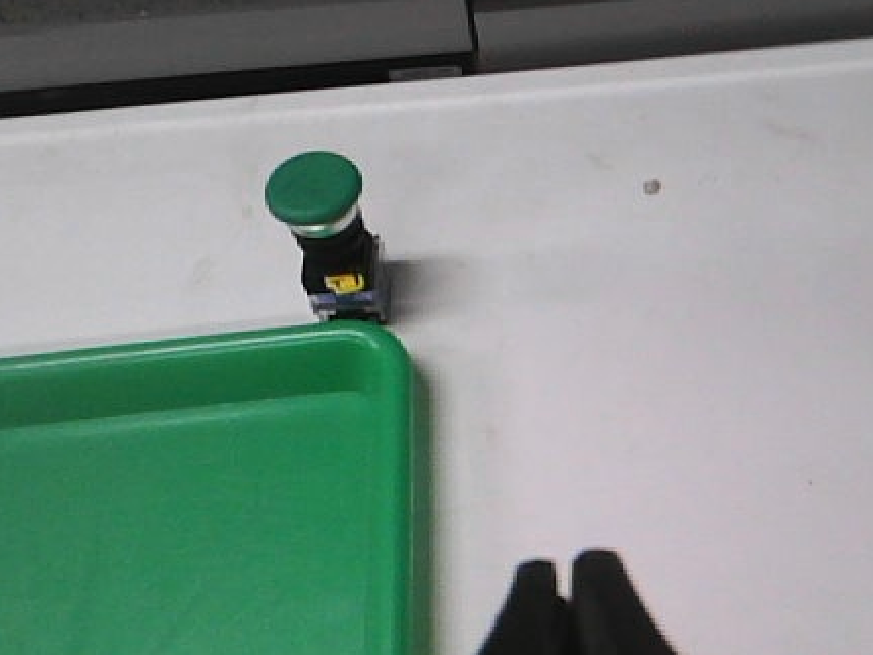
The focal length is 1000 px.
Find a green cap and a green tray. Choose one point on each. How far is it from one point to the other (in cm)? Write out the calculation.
Green cap: pixel (312, 190), depth ≈ 38.5 cm
Green tray: pixel (163, 527), depth ≈ 39.1 cm
Gap in the image plane ≈ 14.3 cm
Depth gap = 39.1 - 38.5 = 0.6 cm
Distance = sqrt(gap in the image plane^2 + depth gap^2) = sqrt(14.3^2 + 0.6^2) = 14.3 cm
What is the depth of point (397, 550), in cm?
35.6
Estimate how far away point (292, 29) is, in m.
0.510
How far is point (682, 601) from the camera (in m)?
0.365
